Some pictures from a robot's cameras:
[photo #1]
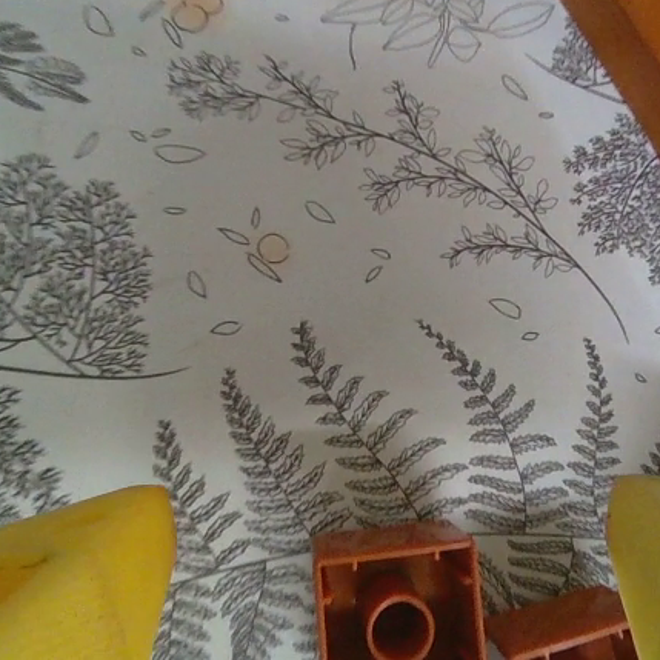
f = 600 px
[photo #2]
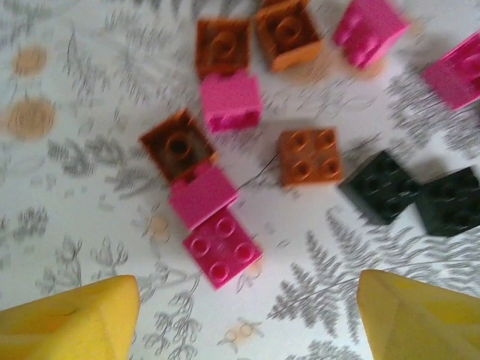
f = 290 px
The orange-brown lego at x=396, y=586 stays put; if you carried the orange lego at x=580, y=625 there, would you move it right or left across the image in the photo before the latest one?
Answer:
left
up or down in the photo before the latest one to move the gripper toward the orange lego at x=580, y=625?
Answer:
down
